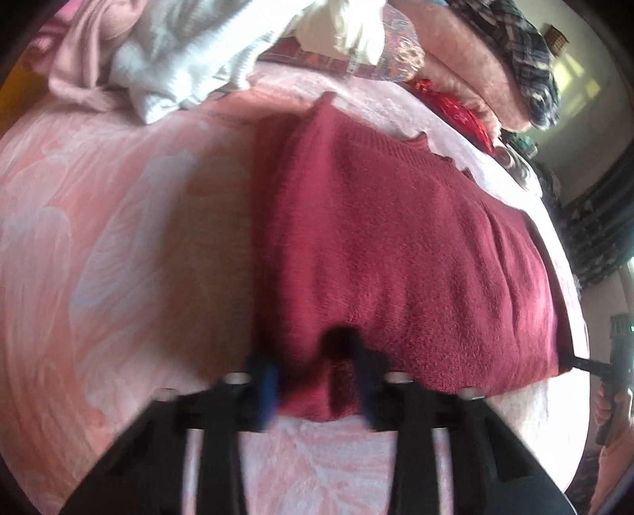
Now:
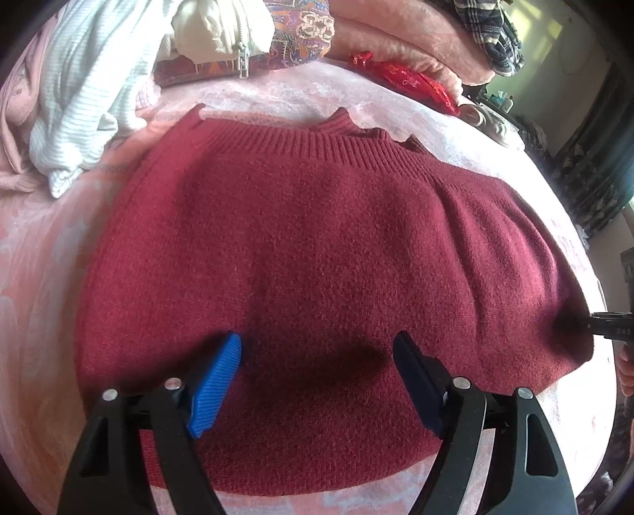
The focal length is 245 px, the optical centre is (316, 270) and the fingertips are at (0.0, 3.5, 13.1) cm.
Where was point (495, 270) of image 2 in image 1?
[519, 275]
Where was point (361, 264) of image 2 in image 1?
[456, 247]
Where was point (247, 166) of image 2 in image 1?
[380, 158]
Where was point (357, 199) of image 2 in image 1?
[447, 204]
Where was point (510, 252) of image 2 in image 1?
[527, 266]
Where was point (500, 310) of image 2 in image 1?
[522, 301]
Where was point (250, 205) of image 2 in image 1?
[391, 186]
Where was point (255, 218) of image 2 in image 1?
[397, 196]
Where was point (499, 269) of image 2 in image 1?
[521, 275]
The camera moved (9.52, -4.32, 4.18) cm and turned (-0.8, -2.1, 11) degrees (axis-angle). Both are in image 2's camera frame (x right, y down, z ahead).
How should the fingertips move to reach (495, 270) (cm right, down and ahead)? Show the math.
Match in image 1: (519, 275)
Lens distortion: too large to triangulate
Depth by eye ≈ 16.5 cm
Right of the camera ≈ 15.0 cm
Down from the camera ≈ 0.0 cm
From the fingertips = (right, down, depth) - fingertips = (15.0, 0.0, 16.5) - (0.0, 3.5, 13.1) = (15.0, -3.5, 3.4) cm
Between the fingers? no
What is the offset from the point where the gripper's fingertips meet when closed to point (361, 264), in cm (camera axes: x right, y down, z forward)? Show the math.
Match in image 1: (456, 247)
Lens distortion: too large to triangulate
Depth by eye ≈ 13.8 cm
Right of the camera = (x - centre x) * depth / focal length = (361 - 316) * 13.8 / 245 = 2.5 cm
Down from the camera = (y - centre y) * depth / focal length = (264 - 270) * 13.8 / 245 = -0.3 cm
From the fingertips = (right, down, depth) - fingertips = (2.5, -0.3, 13.8) - (0.0, 3.5, 13.1) = (2.5, -3.8, 0.7) cm
Between the fingers? no
